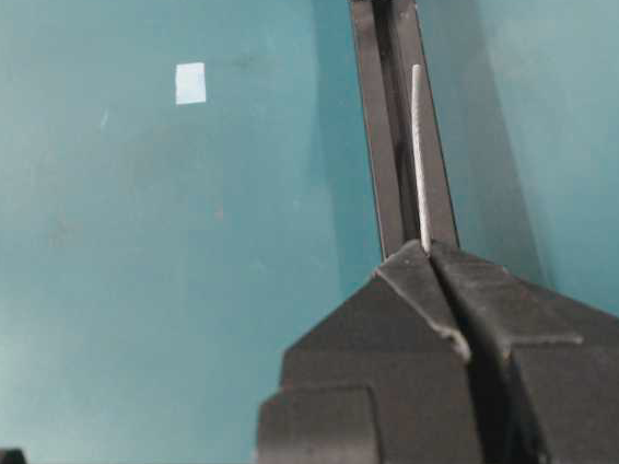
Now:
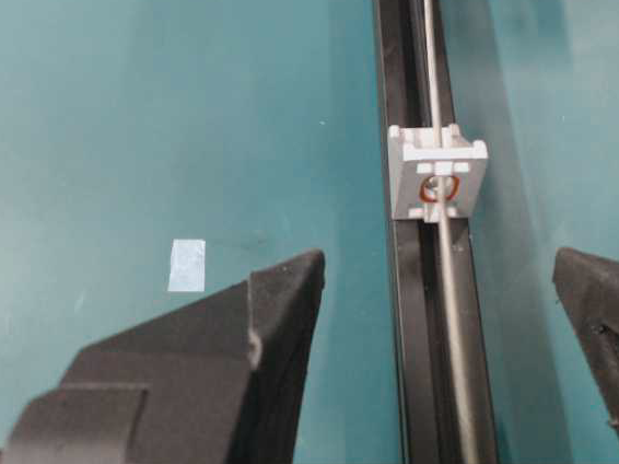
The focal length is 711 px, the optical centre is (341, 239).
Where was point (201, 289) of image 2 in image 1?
[204, 100]
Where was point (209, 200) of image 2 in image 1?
[204, 31]
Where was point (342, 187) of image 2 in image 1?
[317, 8]
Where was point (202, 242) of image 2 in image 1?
[201, 64]
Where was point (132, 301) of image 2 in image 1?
[147, 115]
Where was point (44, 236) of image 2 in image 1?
[69, 75]
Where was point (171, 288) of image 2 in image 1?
[178, 101]
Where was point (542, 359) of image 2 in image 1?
[497, 122]
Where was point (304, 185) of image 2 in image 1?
[284, 10]
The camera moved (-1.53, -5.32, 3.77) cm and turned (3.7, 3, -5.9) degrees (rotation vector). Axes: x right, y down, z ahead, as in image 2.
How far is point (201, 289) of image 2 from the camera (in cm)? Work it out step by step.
Same point in image 1: (204, 100)
Lens distortion: small
Corrected for the turn = (204, 100) rotated by (-3.7, -3, 5.9) degrees = (180, 131)
Disparity in y = 131 - 289 = -158 px
Pixels from centre = 131 - 239 = -108 px
Depth = (focal length * move down - pixels from centre * move ahead) / disparity = (711 * (-5.32) - (-108) * 3.77) / (-158) = (-3782.52 - (-407.16)) / (-158) = -3375.36 / (-158) = 21.4 cm
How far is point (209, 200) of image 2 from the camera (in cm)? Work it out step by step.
Same point in image 1: (204, 31)
Lens distortion: small
Corrected for the turn = (204, 31) rotated by (-3.7, -3, 5.9) degrees = (187, 63)
Disparity in y = 63 - 200 = -137 px
Pixels from centre = 63 - 239 = -176 px
Depth = (focal length * move down - pixels from centre * move ahead) / disparity = (711 * (-5.32) - (-176) * 3.77) / (-137) = (-3782.52 - (-663.52)) / (-137) = -3119 / (-137) = 22.8 cm
